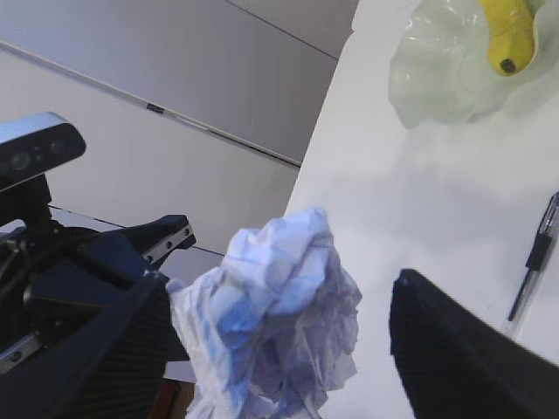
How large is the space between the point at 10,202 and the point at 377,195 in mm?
468

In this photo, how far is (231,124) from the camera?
142.8 cm

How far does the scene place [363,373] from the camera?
1.674 feet

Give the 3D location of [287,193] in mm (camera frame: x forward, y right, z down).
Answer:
(1536, 23, -5)

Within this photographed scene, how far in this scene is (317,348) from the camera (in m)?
0.136

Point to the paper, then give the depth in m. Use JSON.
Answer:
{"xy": [279, 305], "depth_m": 0.117}

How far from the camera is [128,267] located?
212 millimetres

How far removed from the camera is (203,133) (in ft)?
4.569

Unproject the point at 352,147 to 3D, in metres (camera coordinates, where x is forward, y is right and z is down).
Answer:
(0.712, 0.118, -0.078)

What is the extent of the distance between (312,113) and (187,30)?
0.509m

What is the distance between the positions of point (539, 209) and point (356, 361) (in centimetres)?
27.9

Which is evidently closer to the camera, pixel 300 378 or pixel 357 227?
pixel 300 378

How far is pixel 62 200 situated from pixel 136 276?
1288 millimetres

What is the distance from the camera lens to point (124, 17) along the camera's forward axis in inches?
50.42

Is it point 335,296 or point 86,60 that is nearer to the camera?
point 335,296

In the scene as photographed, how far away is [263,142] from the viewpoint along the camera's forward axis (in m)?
1.473

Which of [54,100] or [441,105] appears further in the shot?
[54,100]

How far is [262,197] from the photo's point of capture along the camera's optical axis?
1516 mm
